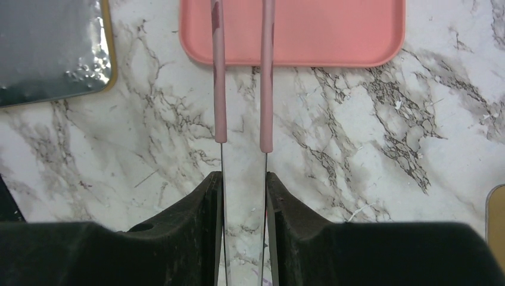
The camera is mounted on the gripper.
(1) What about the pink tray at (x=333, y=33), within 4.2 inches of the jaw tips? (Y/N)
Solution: N
